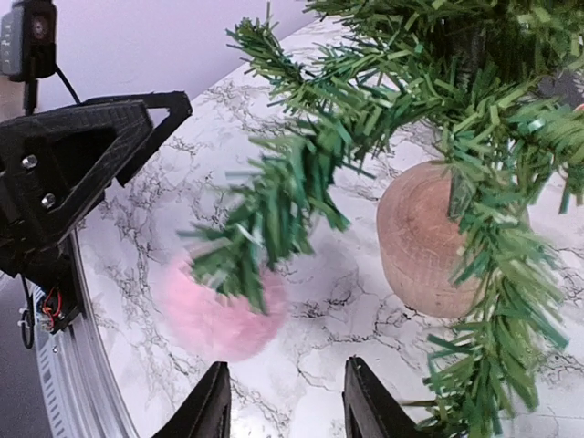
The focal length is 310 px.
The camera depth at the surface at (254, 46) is 15.1 cm.
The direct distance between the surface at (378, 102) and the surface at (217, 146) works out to 35.5 cm.
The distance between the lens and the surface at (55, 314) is 31.8 cm.
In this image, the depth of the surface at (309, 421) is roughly 18.3 cm.
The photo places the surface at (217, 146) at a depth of 42.7 cm.
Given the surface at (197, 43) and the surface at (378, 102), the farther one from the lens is the surface at (197, 43).
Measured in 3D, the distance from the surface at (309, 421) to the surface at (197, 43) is 64.9 cm.
